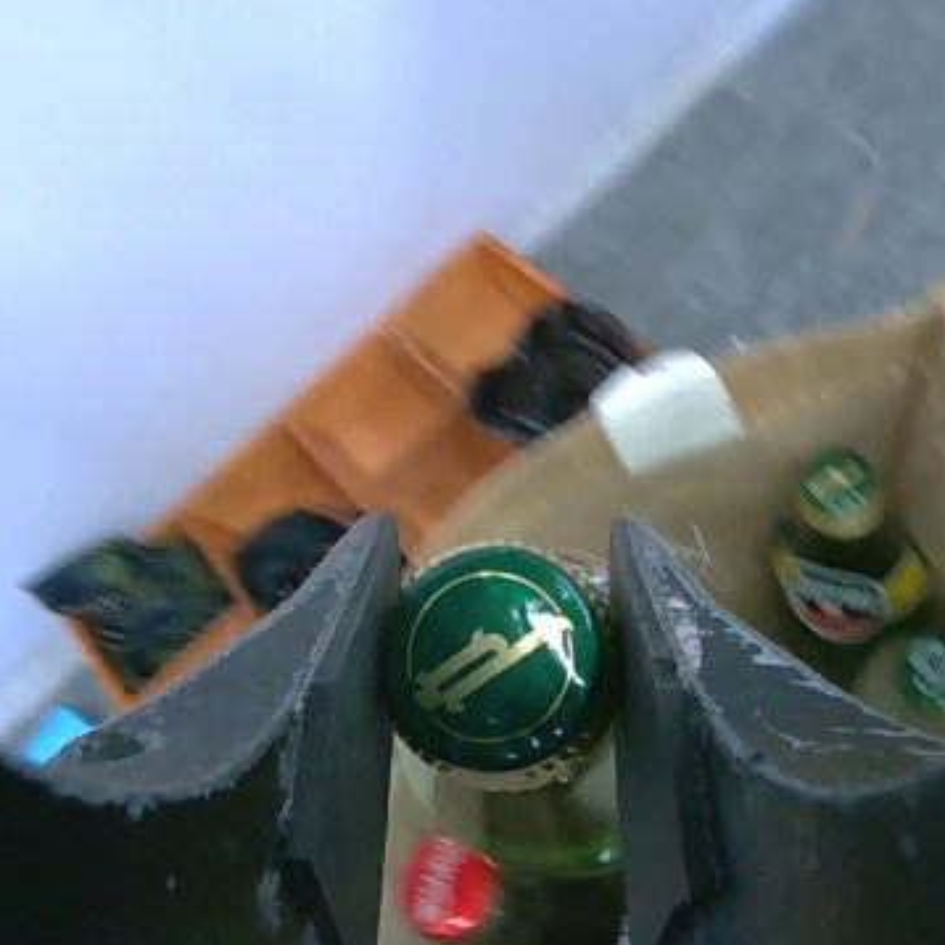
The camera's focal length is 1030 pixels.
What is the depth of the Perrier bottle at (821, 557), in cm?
40.1
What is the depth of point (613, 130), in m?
0.711
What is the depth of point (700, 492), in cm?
35.5
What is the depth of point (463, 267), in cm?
65.8
